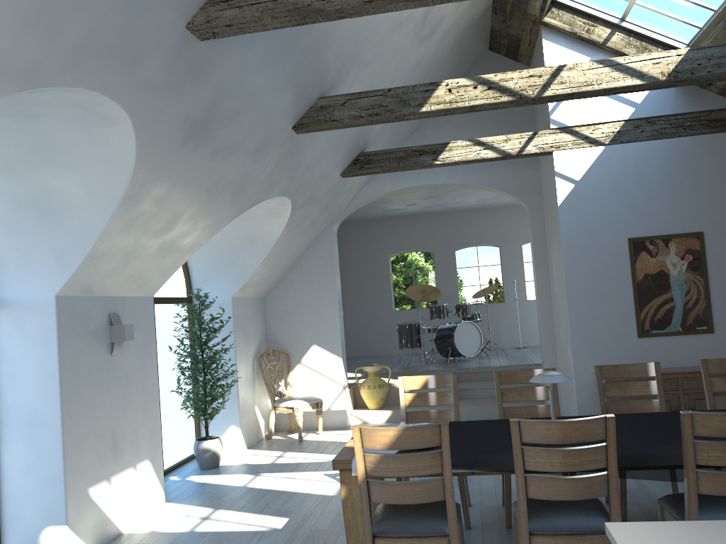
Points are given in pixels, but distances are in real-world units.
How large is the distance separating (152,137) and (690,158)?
5.43 m

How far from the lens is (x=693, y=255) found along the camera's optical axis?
6.48 meters

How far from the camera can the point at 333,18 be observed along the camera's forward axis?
3.31m

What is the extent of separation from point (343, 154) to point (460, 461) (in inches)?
163

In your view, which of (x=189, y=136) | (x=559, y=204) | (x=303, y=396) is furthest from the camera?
(x=303, y=396)

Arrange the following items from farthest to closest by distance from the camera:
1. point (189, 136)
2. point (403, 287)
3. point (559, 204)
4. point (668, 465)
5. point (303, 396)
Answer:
1. point (403, 287)
2. point (303, 396)
3. point (559, 204)
4. point (189, 136)
5. point (668, 465)

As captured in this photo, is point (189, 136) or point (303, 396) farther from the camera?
point (303, 396)

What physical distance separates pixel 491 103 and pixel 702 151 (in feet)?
9.67

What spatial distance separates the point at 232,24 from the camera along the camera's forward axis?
3.28 meters

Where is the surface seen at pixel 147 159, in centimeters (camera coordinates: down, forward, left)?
(-70, 389, 134)

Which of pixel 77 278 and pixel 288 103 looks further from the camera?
pixel 288 103

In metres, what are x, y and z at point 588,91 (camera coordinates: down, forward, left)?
(-1.39, 4.84, -1.73)

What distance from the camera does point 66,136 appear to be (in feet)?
11.9

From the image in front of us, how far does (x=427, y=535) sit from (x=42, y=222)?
123 inches

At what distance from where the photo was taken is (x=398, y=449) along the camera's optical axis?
2967mm

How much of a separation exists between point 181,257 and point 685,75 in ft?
14.0

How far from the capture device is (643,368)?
4.69 metres

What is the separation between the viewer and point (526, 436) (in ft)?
9.50

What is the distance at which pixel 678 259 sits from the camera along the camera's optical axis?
21.3ft

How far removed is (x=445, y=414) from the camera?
4871 millimetres

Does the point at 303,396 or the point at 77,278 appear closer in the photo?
the point at 77,278

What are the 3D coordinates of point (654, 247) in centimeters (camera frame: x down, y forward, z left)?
(-25, 654, -304)

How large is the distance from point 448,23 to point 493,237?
24.1 ft
